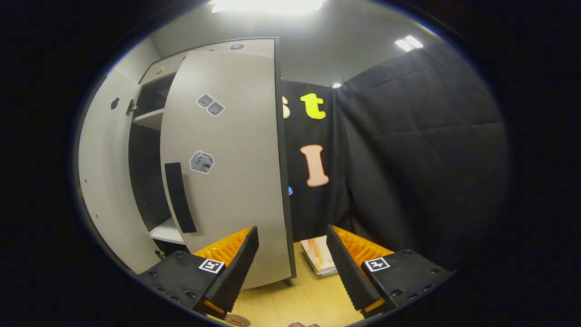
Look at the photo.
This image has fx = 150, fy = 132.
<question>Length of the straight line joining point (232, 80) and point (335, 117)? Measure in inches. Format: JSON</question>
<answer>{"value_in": 40.9}</answer>
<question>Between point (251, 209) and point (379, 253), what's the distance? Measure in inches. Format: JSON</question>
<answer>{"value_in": 11.0}</answer>
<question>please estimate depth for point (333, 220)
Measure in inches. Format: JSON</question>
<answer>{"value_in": 40.5}</answer>
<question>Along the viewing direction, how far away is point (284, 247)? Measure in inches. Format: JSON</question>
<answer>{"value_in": 13.5}</answer>
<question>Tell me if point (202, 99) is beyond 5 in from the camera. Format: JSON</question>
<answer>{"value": true}</answer>
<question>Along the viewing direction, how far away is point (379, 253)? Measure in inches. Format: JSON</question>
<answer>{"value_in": 3.0}</answer>
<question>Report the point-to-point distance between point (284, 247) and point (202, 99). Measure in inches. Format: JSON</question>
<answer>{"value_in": 18.5}</answer>
